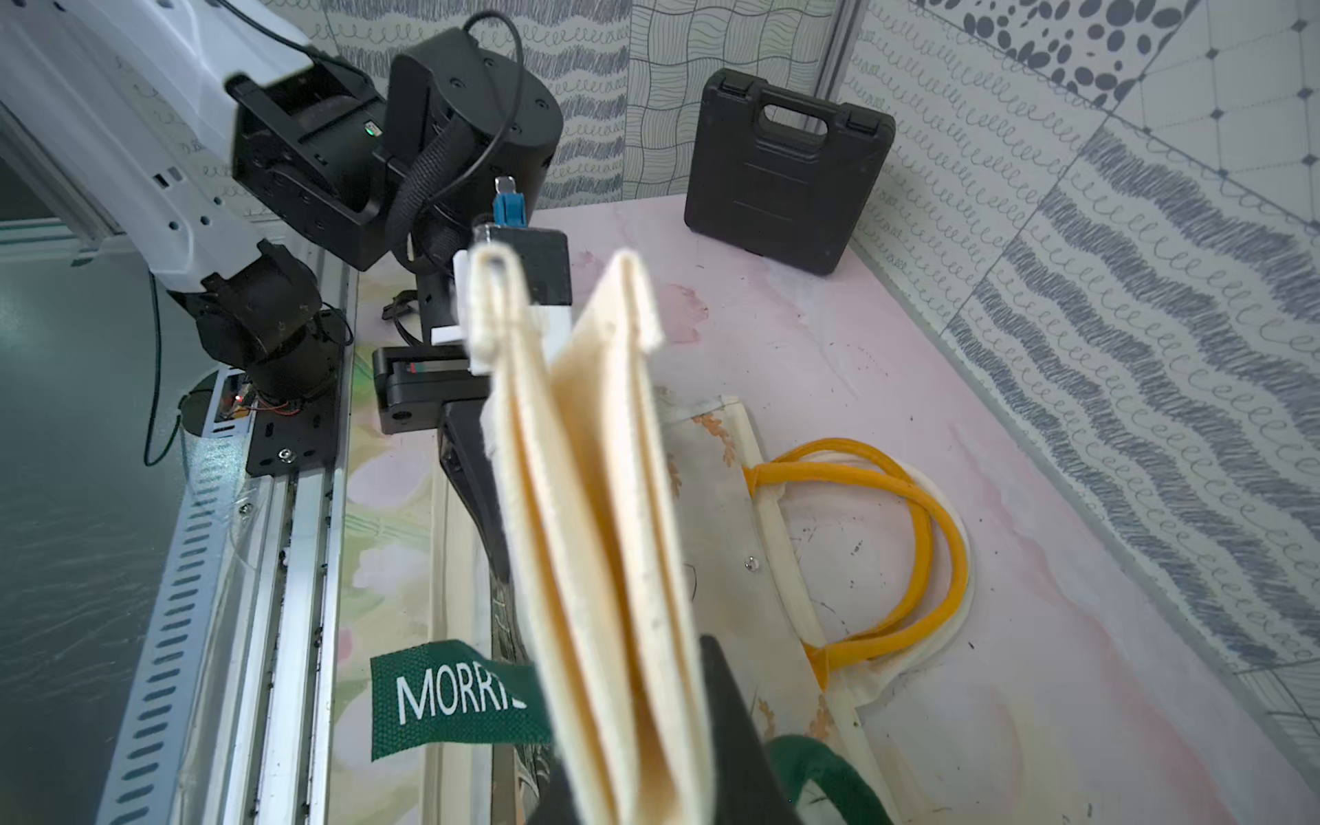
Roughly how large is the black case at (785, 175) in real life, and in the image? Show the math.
Physical span ≈ 22.6 cm
Opposite edges: (694, 149), (866, 198)
Apparent span = √((866 − 694)² + (198 − 149)²) = 179 px
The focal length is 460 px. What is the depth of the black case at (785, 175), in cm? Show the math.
Depth = focal length × physical span / apparent span = 460 × 22.6 / 179 = 58.1 cm
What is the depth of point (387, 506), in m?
0.42
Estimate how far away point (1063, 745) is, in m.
0.36
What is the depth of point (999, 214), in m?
0.54
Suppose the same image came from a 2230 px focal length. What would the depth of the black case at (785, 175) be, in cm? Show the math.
Depth = focal length × physical span / apparent span = 2230 × 22.6 / 179 = 281.6 cm
